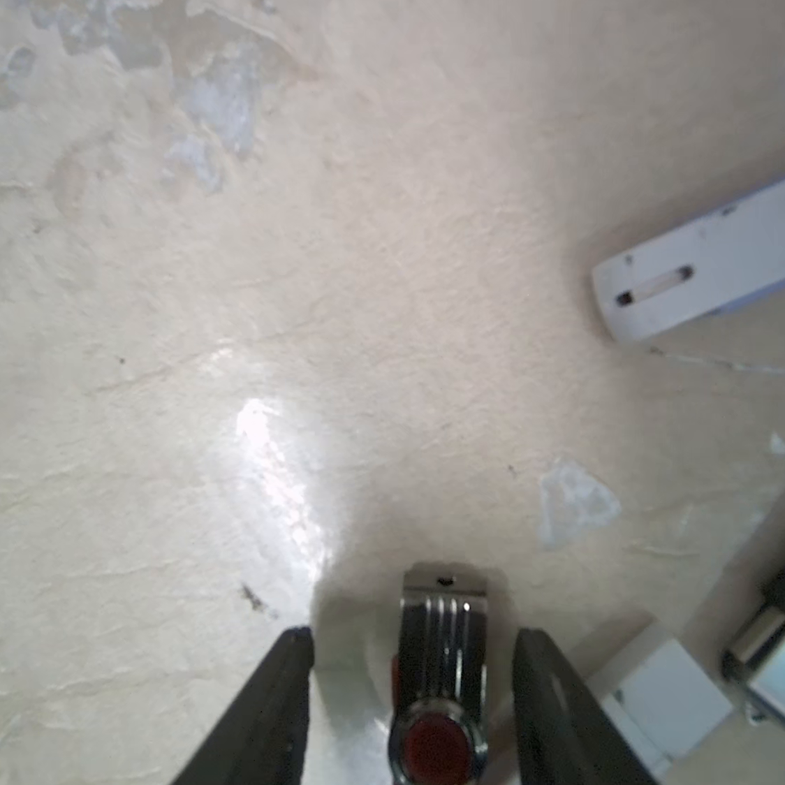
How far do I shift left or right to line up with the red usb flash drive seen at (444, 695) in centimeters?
Something like 0.6 centimetres to the right.
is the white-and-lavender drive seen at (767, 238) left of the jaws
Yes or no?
no
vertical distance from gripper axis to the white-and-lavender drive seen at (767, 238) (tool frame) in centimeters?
Target offset 7.3 centimetres up.
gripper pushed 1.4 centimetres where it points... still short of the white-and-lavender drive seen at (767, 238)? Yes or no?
yes
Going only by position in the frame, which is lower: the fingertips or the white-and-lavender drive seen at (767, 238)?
In the frame, the fingertips appear lower than the white-and-lavender drive seen at (767, 238).
